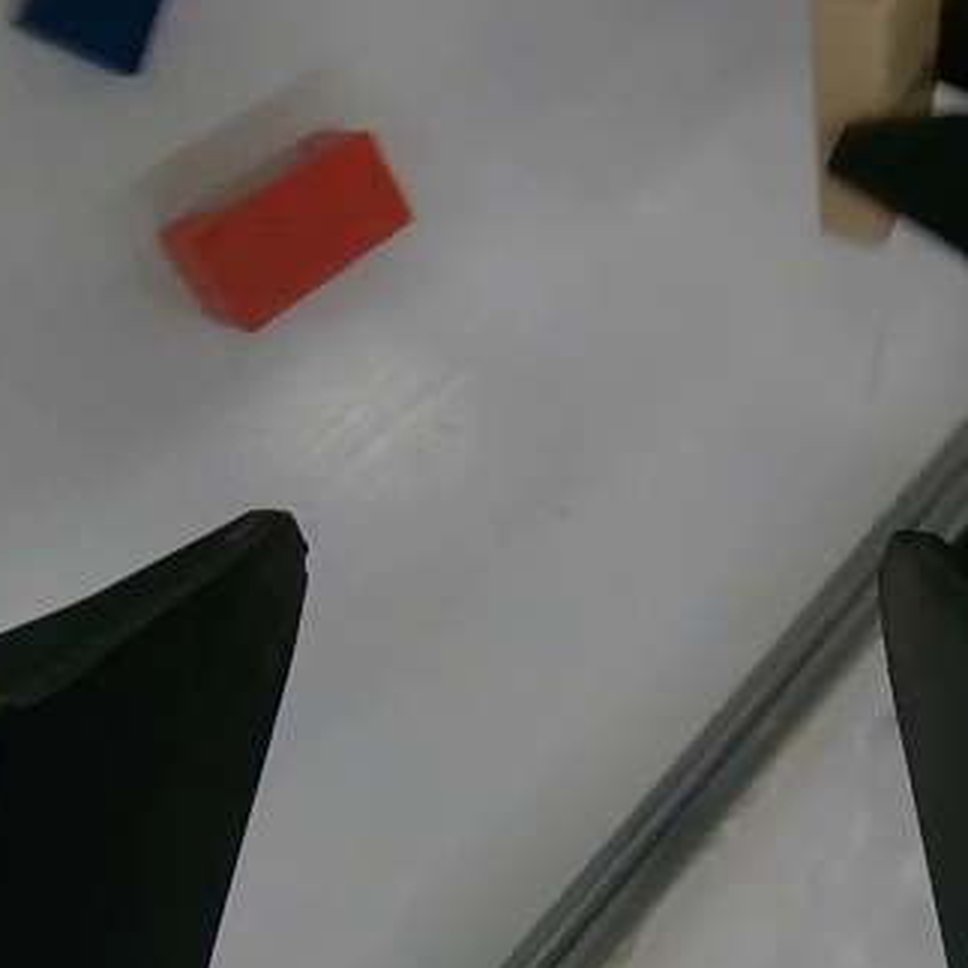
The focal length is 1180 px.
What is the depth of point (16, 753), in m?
0.084
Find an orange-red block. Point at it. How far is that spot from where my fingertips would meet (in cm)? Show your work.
Where the fingertips would meet: at (584, 547), depth ≈ 14.9 cm
Orange-red block: at (250, 256), depth ≈ 31.3 cm
Ahead = object depth − fingertip depth = 31.3 − 14.9 = 16.4 cm
Right of the fingertips ≈ -9.6 cm
Down from the fingertips ≈ -5.9 cm
Straight-line distance = √(ahead² + right² + down²) = √(16.4² + (-9.6)² + (-5.9)²) = 19.9 cm
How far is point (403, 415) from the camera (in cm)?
38.6
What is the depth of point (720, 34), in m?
0.447
